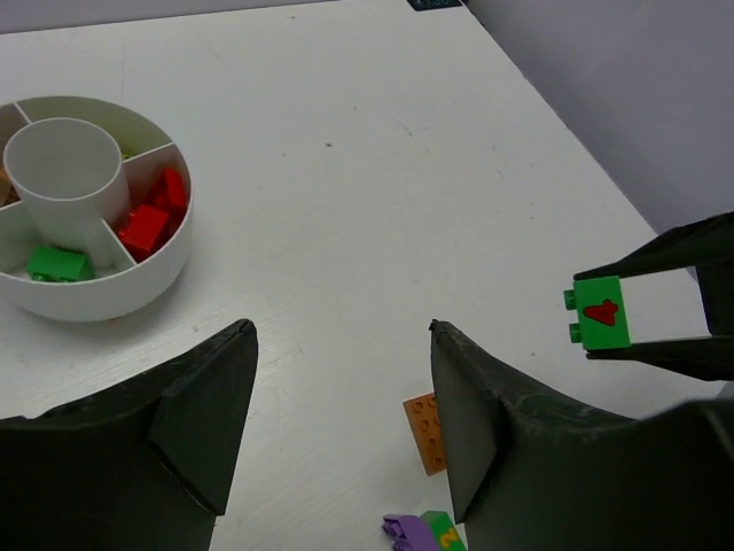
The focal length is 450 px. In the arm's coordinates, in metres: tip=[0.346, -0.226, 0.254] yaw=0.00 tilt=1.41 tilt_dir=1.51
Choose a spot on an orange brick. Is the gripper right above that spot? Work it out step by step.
Orange brick: pixel (421, 410)
Spot straight below the gripper: (246, 443)
Offset right in the picture ≈ 0.146 m
Offset up in the picture ≈ 0.035 m
Picture right, in the arm's axes = (cos(yaw), sin(yaw)) = (cos(0.00), sin(0.00)) = (1.000, 0.000)
Picture up, in the arm's axes = (-sin(yaw), cos(yaw)) = (0.000, 1.000)
Move = offset right * picture right + offset up * picture up = 0.146 * (1.000, 0.000) + 0.035 * (0.000, 1.000) = (0.146, 0.035) m
Target = tip + move = (0.346, -0.226) + (0.146, 0.035) = (0.492, -0.191) m
Length of the move = sqrt(0.146^2 + 0.035^2) = 0.150 m
Lined up (within 0.02 m)? 0.150 >= 0.02, so no
